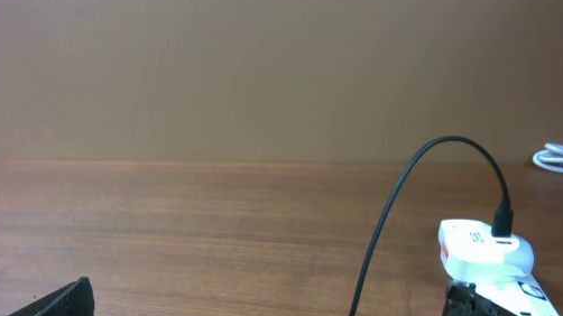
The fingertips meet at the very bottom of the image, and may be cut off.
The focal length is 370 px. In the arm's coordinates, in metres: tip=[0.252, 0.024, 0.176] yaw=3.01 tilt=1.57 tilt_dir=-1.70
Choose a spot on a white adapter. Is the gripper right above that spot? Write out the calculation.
White adapter: pixel (486, 259)
Going straight down, the gripper lands: below the image
Gap right in the image ≈ 0.175 m
Gap up in the image ≈ 0.174 m
Image right, in the arm's axes = (cos(yaw), sin(yaw)) = (cos(3.01), sin(3.01)) = (-0.991, 0.131)
Image up, in the arm's axes = (-sin(yaw), cos(yaw)) = (-0.131, -0.991)
Move = gap right × image right + gap up × image up = 0.175 × (-0.991, 0.131) + 0.174 × (-0.131, -0.991) = (-0.196, -0.150) m
New position = tip + move = (0.252, 0.024) + (-0.196, -0.150) = (0.056, -0.126) m
Length of the move = √((-0.196)² + (-0.150)²) = 0.247 m
Lined up (within 0.02 m)? 0.247 ≥ 0.02, so no
